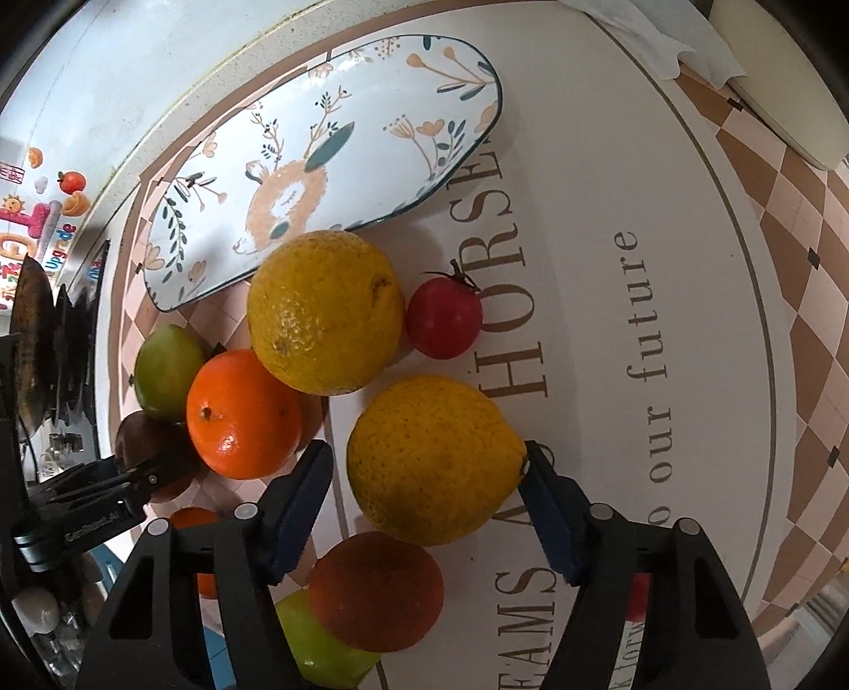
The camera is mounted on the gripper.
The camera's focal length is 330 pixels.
Operator: What does the reddish fruit near (443, 312) measure across?
Robot: 3.2 cm
Operator: The orange near (243, 417) or the oval patterned plate near (352, 142), which one's closer?
Robot: the orange
